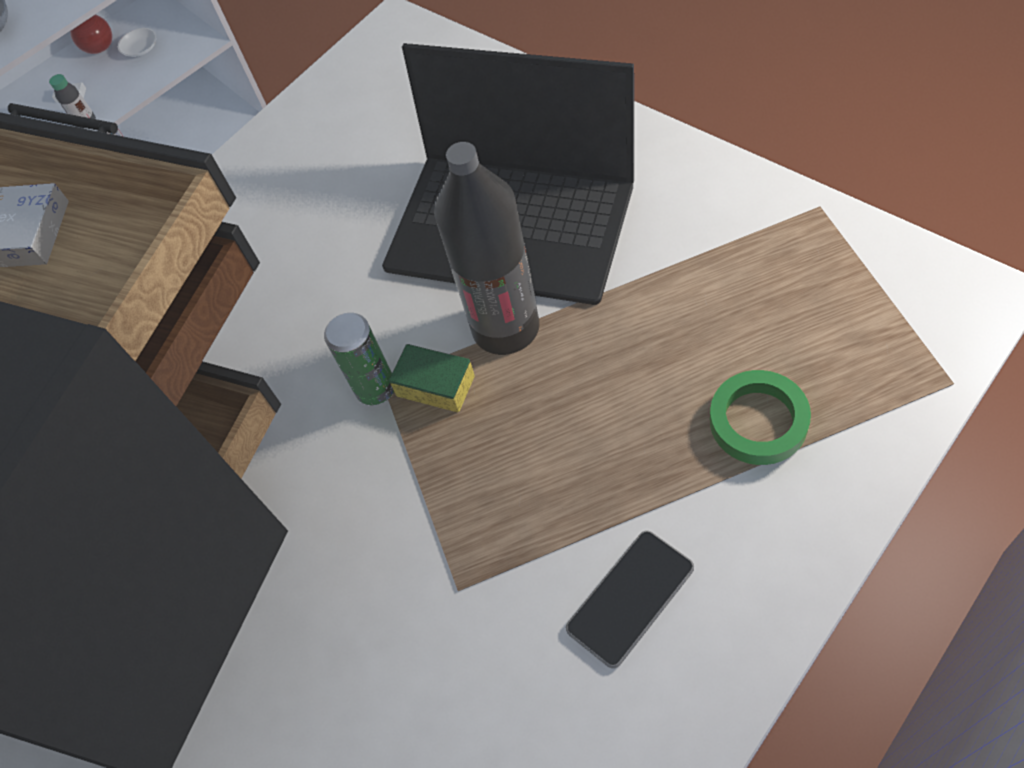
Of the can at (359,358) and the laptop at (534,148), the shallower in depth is the can.
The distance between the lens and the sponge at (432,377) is 45 inches.
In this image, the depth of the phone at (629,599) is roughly 40 inches.
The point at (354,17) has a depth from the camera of 105 inches.
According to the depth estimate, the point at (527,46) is 99 inches from the camera.
